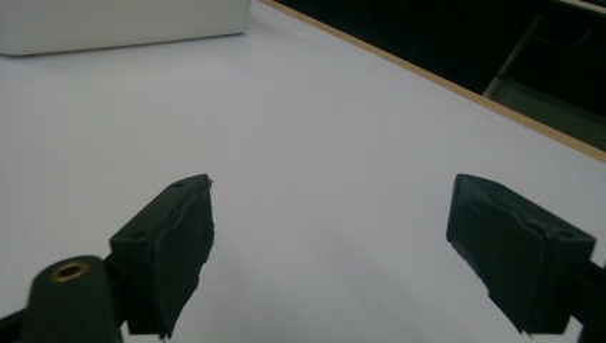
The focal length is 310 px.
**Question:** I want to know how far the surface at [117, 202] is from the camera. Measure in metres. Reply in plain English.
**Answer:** From the lens, the surface at [117, 202] is about 0.177 m away.

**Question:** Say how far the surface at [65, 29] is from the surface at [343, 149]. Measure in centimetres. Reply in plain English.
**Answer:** The surface at [343, 149] lies at a distance from the surface at [65, 29] of about 27.0 cm.

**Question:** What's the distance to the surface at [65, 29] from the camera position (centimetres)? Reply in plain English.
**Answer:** In this image, the depth of the surface at [65, 29] is roughly 27.5 cm.

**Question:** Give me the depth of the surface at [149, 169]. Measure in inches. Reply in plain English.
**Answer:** The surface at [149, 169] sits 7.9 in from the camera.

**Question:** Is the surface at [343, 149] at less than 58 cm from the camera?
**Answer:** Yes.

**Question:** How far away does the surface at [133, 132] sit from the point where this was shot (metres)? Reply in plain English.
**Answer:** The camera sees the surface at [133, 132] at a depth of 0.226 m.

